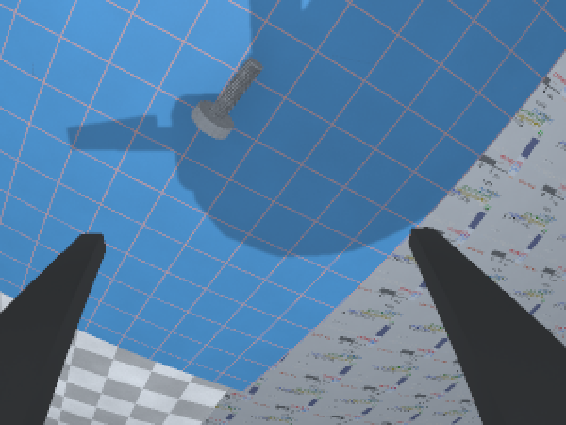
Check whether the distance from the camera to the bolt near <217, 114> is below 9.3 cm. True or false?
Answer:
false
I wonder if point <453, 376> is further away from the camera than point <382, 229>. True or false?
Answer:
true
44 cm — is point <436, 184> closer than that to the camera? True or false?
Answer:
true
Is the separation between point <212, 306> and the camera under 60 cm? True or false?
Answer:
true
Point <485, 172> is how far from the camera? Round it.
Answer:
97 cm
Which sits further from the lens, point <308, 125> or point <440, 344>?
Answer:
point <440, 344>
